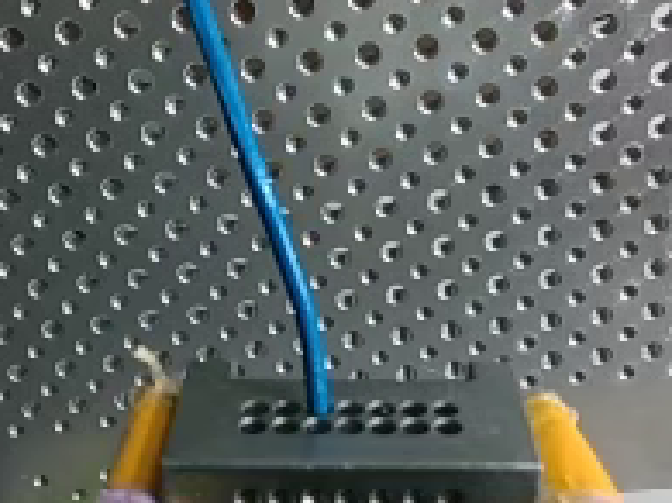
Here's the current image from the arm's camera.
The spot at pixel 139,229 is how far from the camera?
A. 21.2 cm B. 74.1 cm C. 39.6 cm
C

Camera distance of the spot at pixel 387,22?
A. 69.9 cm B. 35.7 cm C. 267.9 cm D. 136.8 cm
B

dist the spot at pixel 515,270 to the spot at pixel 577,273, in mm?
24 mm.

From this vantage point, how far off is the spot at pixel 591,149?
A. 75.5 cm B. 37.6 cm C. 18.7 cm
B

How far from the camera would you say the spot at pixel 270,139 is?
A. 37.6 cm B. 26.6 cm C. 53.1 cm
A

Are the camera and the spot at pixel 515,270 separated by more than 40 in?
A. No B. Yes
A

